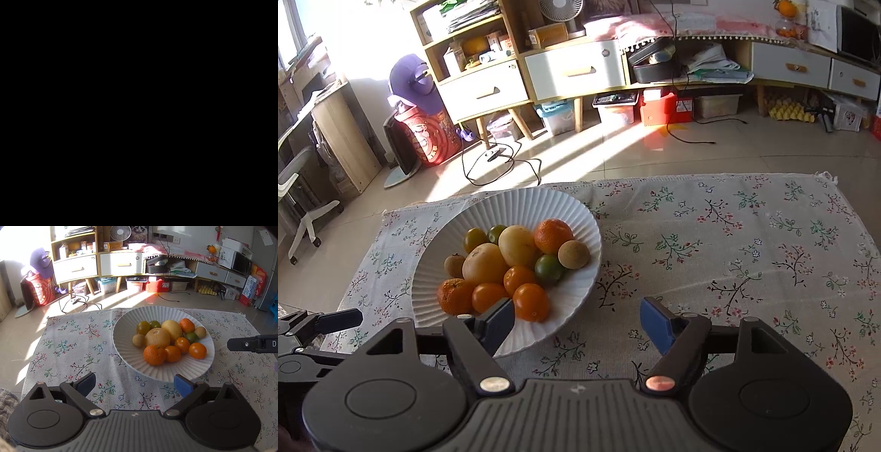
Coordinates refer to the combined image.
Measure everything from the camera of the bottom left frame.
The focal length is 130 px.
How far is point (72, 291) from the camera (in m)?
1.049
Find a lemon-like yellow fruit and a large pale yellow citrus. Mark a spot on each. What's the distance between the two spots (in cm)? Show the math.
Lemon-like yellow fruit: at (172, 328), depth: about 25.4 cm
Large pale yellow citrus: at (157, 337), depth: about 23.9 cm
Gap in the image plane: about 3.7 cm
Depth gap = 25.4 - 23.9 = 1.5 cm
Straight-line distance = sqrt(gap in the image plane^2 + depth gap^2) = sqrt(3.7^2 + 1.5^2) = 4.0 cm
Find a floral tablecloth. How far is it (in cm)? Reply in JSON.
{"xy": [73, 347], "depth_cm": 26.3}
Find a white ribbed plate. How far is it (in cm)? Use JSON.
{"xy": [125, 351], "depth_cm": 22.5}
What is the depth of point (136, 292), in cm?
116.0
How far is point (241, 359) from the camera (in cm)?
26.3
